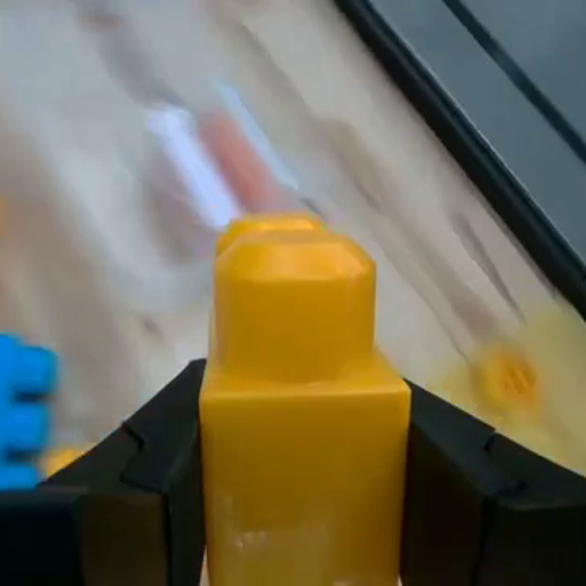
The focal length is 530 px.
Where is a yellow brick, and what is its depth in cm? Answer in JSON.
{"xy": [290, 358], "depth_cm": 8.0}
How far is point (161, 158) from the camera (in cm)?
39.3
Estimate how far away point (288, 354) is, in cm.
7.9
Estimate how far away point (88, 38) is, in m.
0.422
